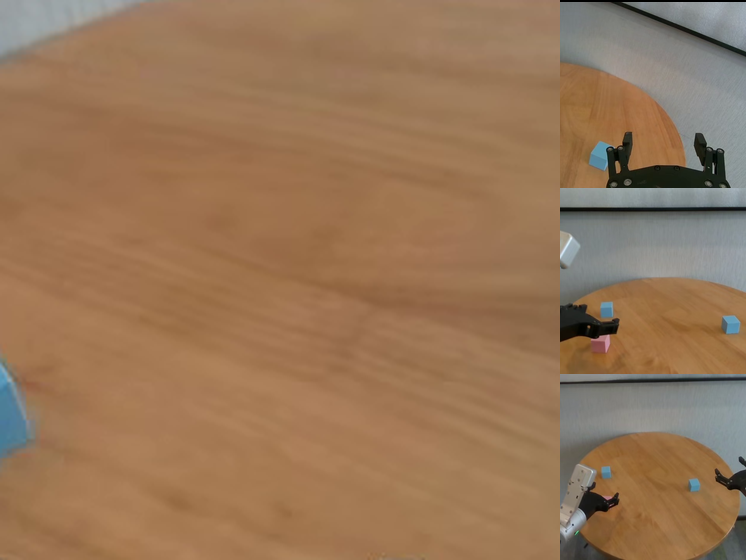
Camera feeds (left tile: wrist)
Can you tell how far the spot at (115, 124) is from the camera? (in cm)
45.7 cm

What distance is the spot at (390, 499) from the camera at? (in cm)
28.6 cm

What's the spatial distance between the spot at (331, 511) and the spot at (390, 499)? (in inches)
0.7 in

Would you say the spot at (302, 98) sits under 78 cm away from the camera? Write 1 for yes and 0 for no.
1

